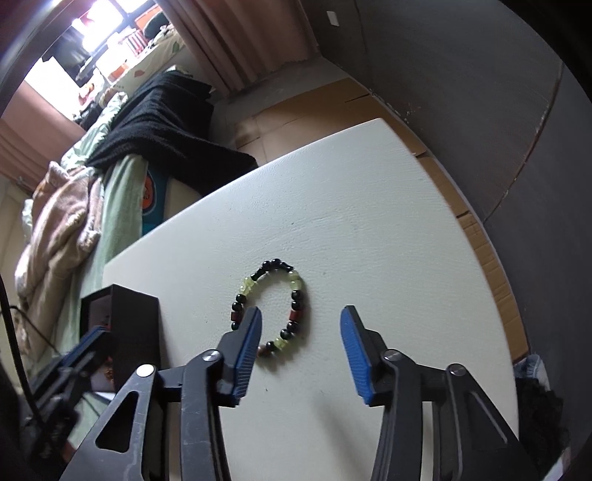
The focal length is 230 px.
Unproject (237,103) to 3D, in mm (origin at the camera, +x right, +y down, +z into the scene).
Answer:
(-374, -915, 1121)

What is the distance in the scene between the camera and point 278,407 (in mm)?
132

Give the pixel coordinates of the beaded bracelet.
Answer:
(271, 311)

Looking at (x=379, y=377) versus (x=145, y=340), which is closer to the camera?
(x=379, y=377)

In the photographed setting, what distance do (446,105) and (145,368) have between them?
0.711 meters

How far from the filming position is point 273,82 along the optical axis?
1.092 metres

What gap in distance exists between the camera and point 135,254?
0.240m

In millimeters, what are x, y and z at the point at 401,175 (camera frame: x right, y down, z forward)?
(79, -61, 156)

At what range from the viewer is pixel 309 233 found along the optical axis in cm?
16.8

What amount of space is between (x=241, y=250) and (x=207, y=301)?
53 millimetres

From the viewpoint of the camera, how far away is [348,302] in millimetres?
142

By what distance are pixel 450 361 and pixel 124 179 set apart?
0.622 meters

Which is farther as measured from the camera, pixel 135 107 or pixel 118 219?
pixel 135 107

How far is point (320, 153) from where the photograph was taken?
18.9 cm

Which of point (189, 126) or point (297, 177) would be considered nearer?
point (297, 177)

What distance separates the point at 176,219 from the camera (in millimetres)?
229

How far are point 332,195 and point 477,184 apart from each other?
54.6 cm

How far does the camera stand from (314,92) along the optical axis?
924 millimetres
